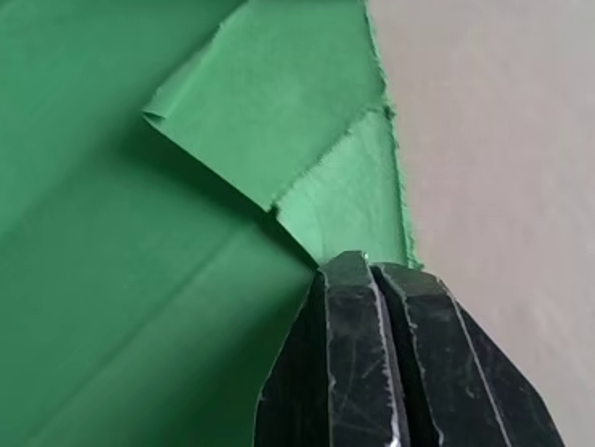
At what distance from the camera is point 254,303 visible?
4.13 inches

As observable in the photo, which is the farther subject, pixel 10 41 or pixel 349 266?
pixel 10 41

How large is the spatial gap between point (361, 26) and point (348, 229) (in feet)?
0.141

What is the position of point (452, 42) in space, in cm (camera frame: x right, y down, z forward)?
(3.1, -3.6, 12.2)

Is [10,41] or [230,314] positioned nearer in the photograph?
[230,314]

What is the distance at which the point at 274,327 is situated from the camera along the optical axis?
0.340 ft

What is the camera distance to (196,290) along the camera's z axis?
0.106 metres

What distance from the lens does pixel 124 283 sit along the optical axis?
0.354ft

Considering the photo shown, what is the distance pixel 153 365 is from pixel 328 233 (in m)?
0.035

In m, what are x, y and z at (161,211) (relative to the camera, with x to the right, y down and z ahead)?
(-0.023, -0.002, 0.111)

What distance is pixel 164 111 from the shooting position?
4.58 inches

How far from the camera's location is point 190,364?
10.3 centimetres

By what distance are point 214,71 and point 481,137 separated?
51 mm

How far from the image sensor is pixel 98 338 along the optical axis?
0.105m

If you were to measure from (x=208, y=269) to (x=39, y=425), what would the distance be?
0.035m

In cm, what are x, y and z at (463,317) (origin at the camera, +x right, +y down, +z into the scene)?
(2.0, 1.1, 7.6)

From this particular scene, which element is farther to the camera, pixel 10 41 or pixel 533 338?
pixel 10 41

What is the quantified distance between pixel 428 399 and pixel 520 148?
0.216ft

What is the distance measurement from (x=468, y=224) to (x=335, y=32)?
0.045 meters

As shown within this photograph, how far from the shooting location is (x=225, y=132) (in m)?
0.114

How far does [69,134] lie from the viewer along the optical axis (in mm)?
118
